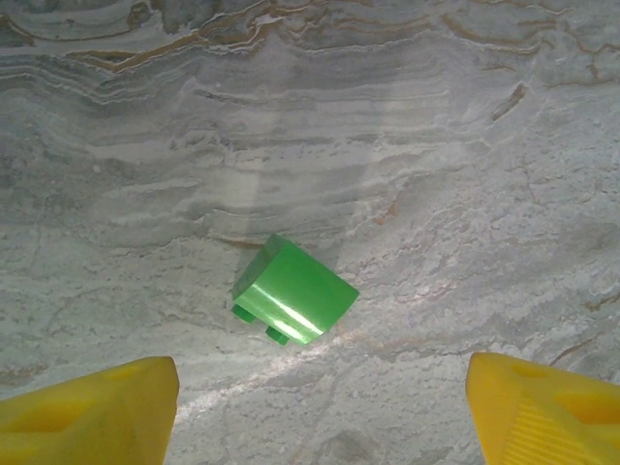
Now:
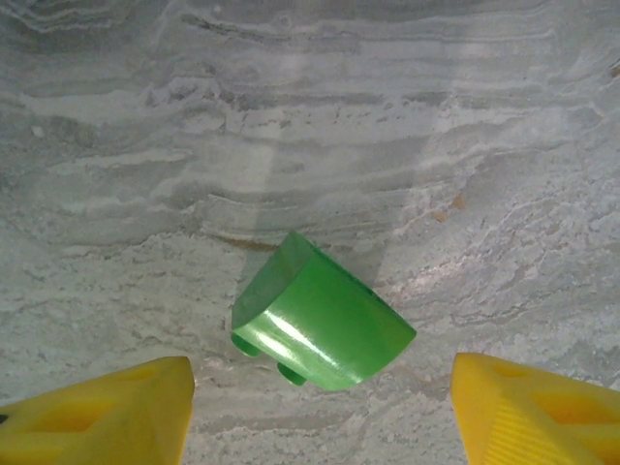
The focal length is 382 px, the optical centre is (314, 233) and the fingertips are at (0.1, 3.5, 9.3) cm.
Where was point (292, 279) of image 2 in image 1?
[271, 260]
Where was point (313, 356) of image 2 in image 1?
[289, 315]
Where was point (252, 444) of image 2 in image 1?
[248, 399]
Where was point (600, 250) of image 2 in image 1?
[501, 243]
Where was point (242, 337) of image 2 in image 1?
[240, 306]
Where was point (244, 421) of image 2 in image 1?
[242, 381]
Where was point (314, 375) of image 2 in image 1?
[291, 330]
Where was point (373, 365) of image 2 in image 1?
[332, 318]
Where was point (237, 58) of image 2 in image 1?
[232, 116]
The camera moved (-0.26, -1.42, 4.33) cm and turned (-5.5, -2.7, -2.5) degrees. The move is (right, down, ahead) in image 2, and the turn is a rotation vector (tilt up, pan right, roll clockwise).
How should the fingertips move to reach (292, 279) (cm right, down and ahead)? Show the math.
In image 1: (271, 260)
Lens distortion: small
Corrected for the turn = (271, 260) rotated by (5.5, 2.7, 2.5) degrees = (289, 222)
Parallax in y = 222 − 279 = -57 px
Pixels from centre = 222 − 233 = -11 px
Depth = (focal length × move down − pixels from centre × move ahead) / parallax = (382 × (-1.42) − (-11) × 4.33) / (-57) = (-542.44 − (-47.63)) / (-57) = -494.81 / (-57) = 8.7 cm
Right of the camera = (x − centre x) × depth / focal length = (292 − 314) × 8.7 / 382 = -0.5 cm
Down from the camera = (y − centre y) × depth / focal length = (279 − 233) × 8.7 / 382 = 1.0 cm
Offset = (right, down, depth) − fingertips = (-0.5, 1.0, 8.7) − (0.1, 3.5, 9.3) = (-0.6, -2.5, -0.6) cm
Between the fingers? no
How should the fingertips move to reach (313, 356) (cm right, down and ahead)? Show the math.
In image 1: (289, 315)
Lens distortion: small
Corrected for the turn = (289, 315) rotated by (5.5, 2.7, 2.5) degrees = (305, 276)
Parallax in y = 276 − 356 = -80 px
Pixels from centre = 276 − 233 = 43 px
Depth = (focal length × move down − pixels from centre × move ahead) / parallax = (382 × (-1.42) − 43 × 4.33) / (-80) = (-542.44 − 186.19) / (-80) = -728.63 / (-80) = 9.1 cm
Right of the camera = (x − centre x) × depth / focal length = (313 − 314) × 9.1 / 382 = 0.0 cm
Down from the camera = (y − centre y) × depth / focal length = (356 − 233) × 9.1 / 382 = 2.9 cm
Offset = (right, down, depth) − fingertips = (0.0, 2.9, 9.1) − (0.1, 3.5, 9.3) = (-0.1, -0.6, -0.2) cm
Between the fingers? yes
